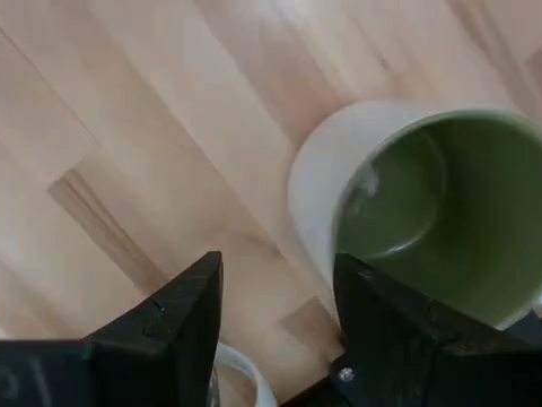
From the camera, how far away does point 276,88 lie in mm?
180

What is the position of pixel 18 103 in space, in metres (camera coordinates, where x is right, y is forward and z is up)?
(-0.122, 0.166, 0.049)

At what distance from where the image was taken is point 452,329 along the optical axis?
2.51 inches

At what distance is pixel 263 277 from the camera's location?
20.5 cm

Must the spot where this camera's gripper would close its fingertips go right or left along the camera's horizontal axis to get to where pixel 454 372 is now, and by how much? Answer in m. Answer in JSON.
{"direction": "right", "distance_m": 0.026}

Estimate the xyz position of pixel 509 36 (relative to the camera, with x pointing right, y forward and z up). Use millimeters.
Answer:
(116, 187, 81)

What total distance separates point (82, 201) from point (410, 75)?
0.18m

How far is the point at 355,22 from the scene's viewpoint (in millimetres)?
177

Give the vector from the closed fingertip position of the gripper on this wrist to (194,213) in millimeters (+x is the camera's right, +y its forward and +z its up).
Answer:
(-42, 81, 14)

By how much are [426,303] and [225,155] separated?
13.1 cm

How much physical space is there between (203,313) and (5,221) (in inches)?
6.34

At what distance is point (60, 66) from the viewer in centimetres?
16.5

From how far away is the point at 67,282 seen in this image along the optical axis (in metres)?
0.19

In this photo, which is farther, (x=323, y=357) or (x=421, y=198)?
(x=323, y=357)

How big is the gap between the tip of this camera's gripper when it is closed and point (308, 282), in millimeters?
105

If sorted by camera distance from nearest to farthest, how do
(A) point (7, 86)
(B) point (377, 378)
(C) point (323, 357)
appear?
1. (B) point (377, 378)
2. (A) point (7, 86)
3. (C) point (323, 357)

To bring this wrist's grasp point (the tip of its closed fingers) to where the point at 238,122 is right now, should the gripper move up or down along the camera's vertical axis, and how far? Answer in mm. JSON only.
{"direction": "up", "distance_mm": 59}

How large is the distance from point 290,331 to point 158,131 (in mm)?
136

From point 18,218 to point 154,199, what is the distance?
2.84 inches

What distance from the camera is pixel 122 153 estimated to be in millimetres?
179

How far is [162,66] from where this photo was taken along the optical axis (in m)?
0.17

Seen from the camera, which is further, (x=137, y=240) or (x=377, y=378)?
(x=137, y=240)

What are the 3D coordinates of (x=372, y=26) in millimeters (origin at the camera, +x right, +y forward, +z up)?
(48, 178, 84)

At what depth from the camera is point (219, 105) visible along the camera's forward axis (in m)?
0.18

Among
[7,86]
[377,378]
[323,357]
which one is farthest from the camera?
[323,357]

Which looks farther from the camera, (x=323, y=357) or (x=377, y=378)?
(x=323, y=357)

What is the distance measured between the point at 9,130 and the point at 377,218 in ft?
0.61
